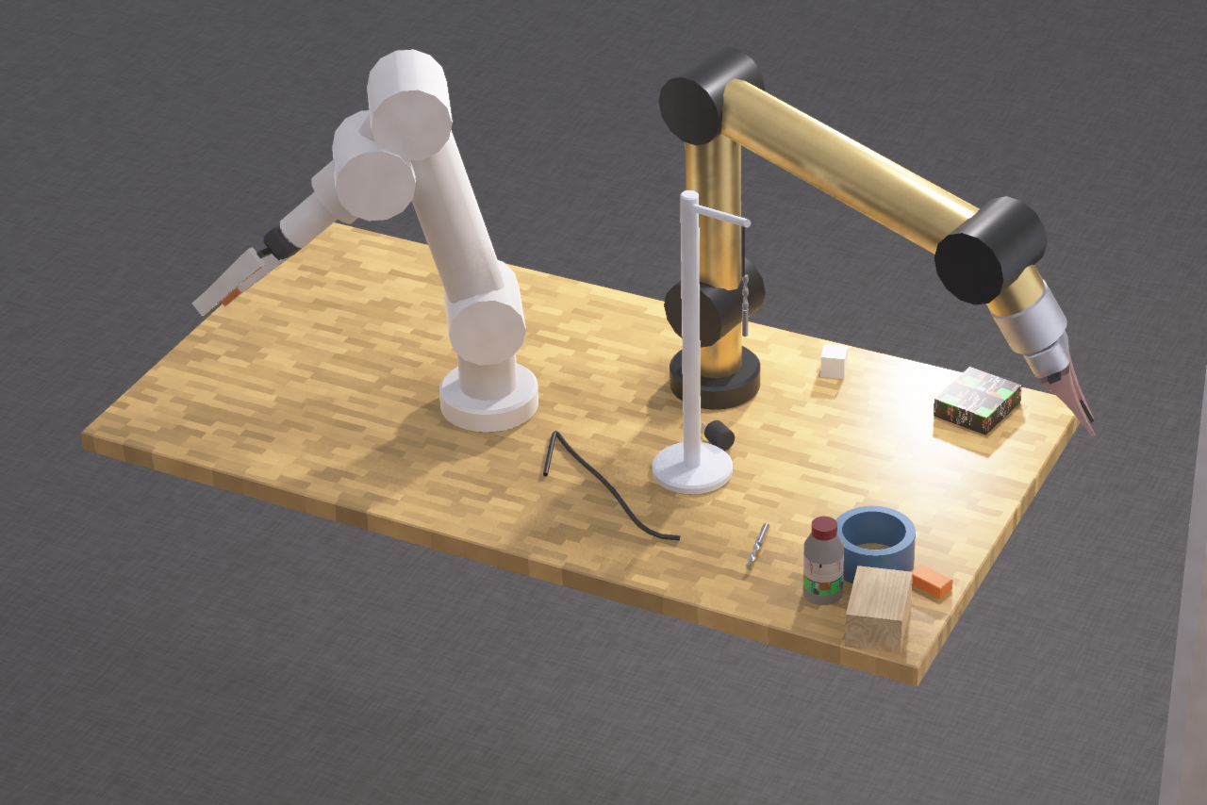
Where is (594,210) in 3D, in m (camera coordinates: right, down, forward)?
(-0.018, -0.389, 5.895)

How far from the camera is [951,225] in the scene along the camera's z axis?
3299 mm

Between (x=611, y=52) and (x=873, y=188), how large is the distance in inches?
124.34

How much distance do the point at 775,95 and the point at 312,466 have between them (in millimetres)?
2809

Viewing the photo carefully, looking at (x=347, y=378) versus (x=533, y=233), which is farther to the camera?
(x=533, y=233)

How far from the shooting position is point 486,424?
12.180ft

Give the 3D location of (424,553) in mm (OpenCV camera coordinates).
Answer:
(-305, 258, 4958)

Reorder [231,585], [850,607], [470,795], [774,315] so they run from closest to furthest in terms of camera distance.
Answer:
1. [850,607]
2. [470,795]
3. [231,585]
4. [774,315]

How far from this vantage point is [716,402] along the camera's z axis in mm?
3743

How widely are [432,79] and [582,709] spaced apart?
4.709ft

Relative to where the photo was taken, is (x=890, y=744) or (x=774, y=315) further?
(x=774, y=315)

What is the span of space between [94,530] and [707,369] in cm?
166.5

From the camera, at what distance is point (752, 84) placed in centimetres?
354.9

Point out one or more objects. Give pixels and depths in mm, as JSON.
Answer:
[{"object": "block", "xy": [834, 361], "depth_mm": 3793}]

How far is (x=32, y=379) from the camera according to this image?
5.43 metres

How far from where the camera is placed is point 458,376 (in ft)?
12.37

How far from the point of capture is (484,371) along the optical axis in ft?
12.13

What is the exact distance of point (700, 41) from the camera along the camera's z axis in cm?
649.9
